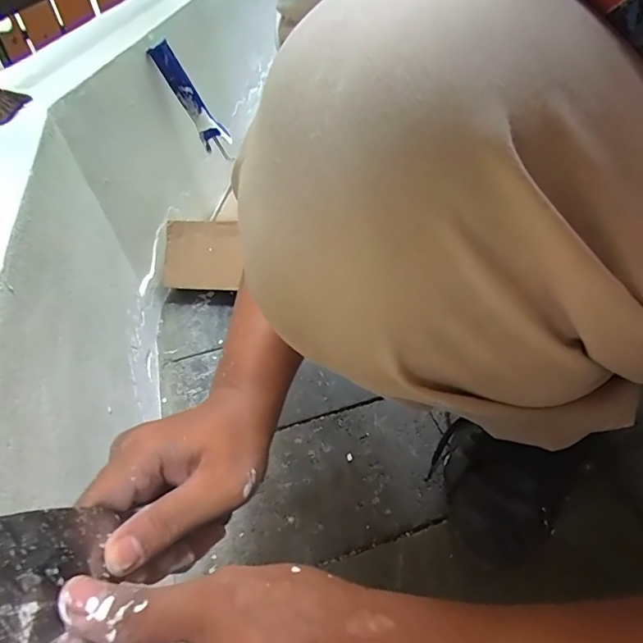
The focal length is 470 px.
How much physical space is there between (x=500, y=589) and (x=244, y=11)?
120.9 cm

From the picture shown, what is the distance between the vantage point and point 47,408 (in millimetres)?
276

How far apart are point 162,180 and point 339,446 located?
468 mm

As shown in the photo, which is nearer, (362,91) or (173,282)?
(362,91)

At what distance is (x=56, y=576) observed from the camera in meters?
0.189

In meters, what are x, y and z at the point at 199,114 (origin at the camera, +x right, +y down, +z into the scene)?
(-0.180, -0.306, 0.690)

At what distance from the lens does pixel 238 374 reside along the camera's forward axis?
31.1 centimetres

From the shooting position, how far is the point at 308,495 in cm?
47.8

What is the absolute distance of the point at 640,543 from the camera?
16.65 inches

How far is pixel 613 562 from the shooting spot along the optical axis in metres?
0.414

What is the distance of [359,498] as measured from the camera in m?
0.476

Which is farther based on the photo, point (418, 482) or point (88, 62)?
point (88, 62)

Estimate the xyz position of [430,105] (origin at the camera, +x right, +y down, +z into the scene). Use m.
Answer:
(0.026, -0.052, 0.112)

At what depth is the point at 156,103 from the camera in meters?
0.659

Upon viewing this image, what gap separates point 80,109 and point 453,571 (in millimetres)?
586

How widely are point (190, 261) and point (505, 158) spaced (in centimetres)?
61.4

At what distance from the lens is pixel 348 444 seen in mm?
523

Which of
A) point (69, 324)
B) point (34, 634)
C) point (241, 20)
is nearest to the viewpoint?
point (34, 634)

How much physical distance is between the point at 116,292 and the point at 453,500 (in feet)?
1.354

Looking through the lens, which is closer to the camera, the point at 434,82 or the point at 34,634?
the point at 434,82

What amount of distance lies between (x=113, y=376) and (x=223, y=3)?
0.865 meters

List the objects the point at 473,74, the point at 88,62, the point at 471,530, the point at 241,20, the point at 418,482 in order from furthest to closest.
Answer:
the point at 241,20
the point at 88,62
the point at 418,482
the point at 471,530
the point at 473,74

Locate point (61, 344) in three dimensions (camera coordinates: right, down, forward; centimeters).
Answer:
(-18.3, 1.6, 32.8)
